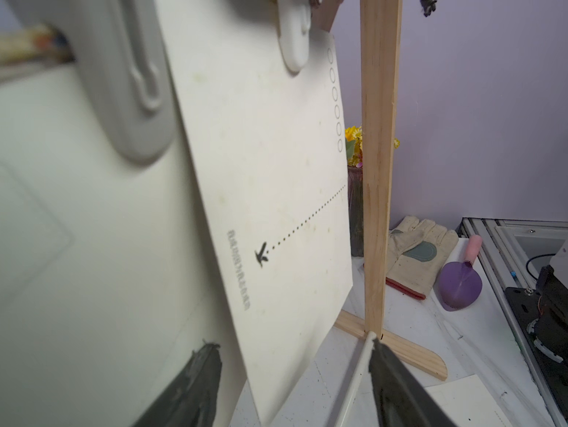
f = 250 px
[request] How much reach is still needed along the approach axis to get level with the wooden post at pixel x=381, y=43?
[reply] Looks like 6.2 inches.
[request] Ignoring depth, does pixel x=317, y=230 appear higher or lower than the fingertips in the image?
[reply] In the image, pixel x=317, y=230 appears higher than the fingertips.
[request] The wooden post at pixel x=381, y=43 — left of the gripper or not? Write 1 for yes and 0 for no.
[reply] 0
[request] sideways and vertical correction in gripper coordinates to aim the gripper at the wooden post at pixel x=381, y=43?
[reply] Shift 2.4 inches to the right and 4.4 inches up.
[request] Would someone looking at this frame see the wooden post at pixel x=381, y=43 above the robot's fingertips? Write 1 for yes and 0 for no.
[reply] 1.
